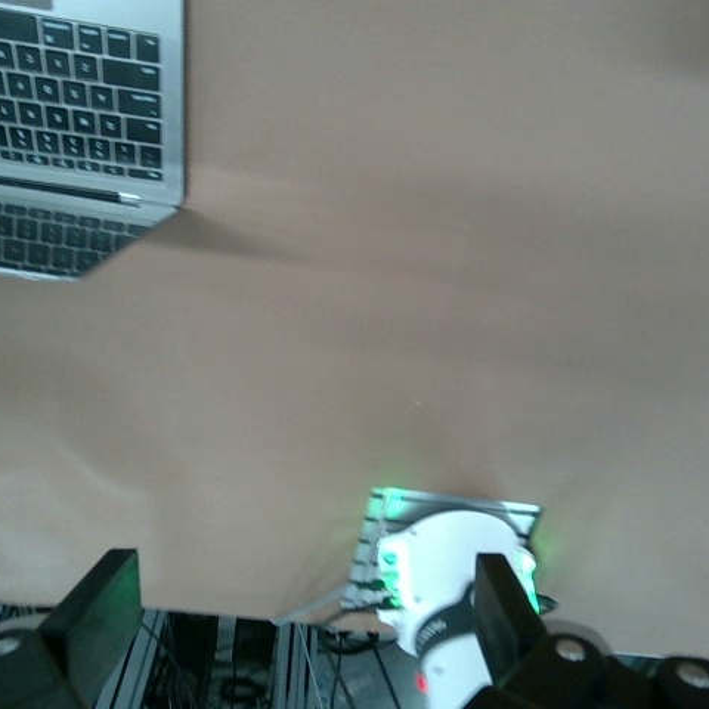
(1) does the tool need to go right to center on the laptop at x=21, y=133
Solution: no
(2) What is the projected distance from the fingertips to the laptop at x=21, y=133 along the approach direction?
Solution: 11.1 in
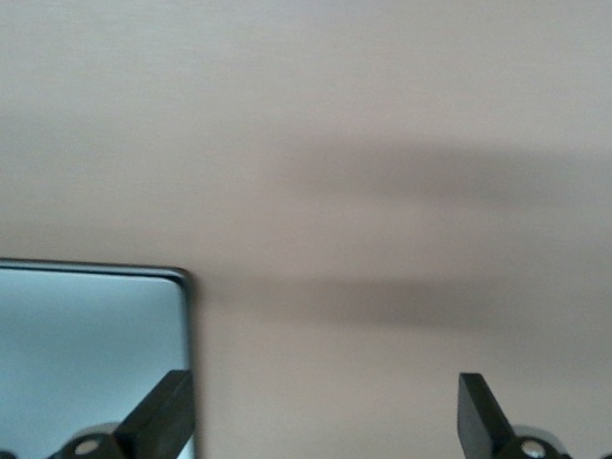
(3) does the tool need to go right to center on the grey lid at x=83, y=369
Solution: no
(4) What is the projected distance from the fingertips to the grey lid at x=83, y=369 along the approach direction?
Solution: 4.9 in
